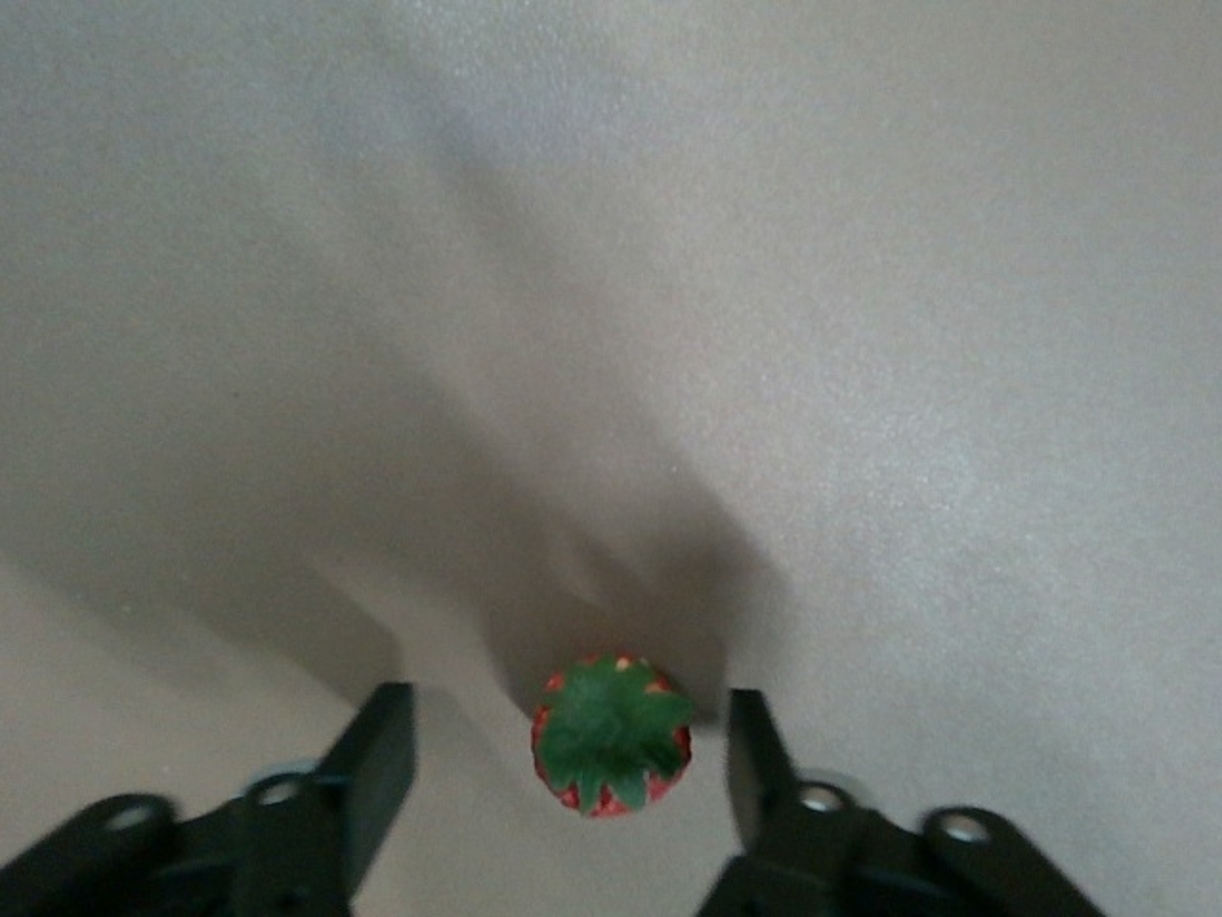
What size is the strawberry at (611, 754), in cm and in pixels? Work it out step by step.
Physical span: about 3.2 cm
Endpoints: (611, 656), (611, 816)
Span in pixels = 816 - 656 = 160 px
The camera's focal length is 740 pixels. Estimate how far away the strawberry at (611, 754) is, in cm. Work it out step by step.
Distance = focal length * physical span / span in pixels = 740 * 3.2 / 160 = 14.8 cm
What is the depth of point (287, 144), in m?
0.134
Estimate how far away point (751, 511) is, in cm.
14.9
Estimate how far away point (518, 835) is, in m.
0.168
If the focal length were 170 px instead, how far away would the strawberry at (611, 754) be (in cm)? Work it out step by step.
Distance = focal length * physical span / span in pixels = 170 * 3.2 / 160 = 3.4 cm
